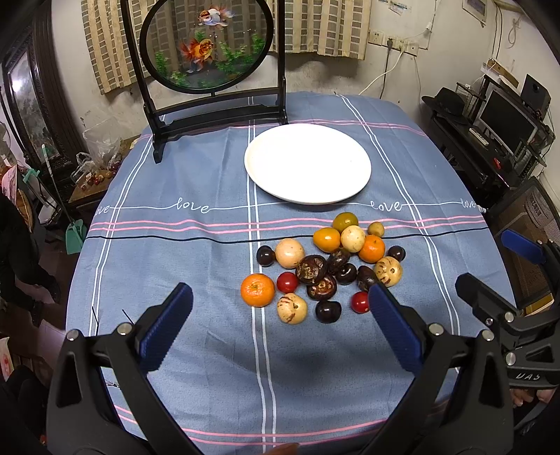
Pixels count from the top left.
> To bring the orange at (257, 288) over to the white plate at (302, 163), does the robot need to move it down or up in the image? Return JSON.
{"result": "up"}
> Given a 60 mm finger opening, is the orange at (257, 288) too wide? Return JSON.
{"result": false}
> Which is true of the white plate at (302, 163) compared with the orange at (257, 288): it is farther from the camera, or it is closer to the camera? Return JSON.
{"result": "farther"}
